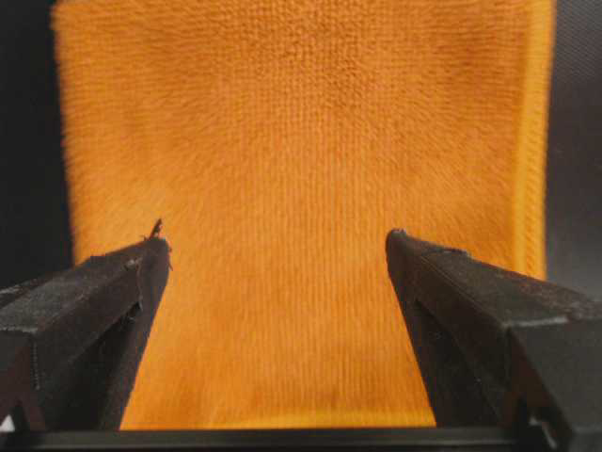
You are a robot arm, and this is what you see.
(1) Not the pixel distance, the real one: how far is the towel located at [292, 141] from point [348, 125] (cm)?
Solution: Just about 1.8 cm.
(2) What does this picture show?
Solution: It shows an orange towel-like cloth lying flat on a dark surface, with two black gripper fingers in front of it.
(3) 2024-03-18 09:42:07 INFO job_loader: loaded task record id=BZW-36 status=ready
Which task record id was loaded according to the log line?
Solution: BZW-36
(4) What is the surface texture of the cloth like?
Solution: It has a fuzzy, looped texture with fine ribbed rows, like terry cloth.
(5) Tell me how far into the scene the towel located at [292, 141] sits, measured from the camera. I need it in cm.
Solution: 18.9 cm or so.
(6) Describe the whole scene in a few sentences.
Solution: An orange cloth lies spread out on a dark surface, filling most of the view. Two black gripper fingers reach in from the lower left and lower right corners. Nothing is held between them.
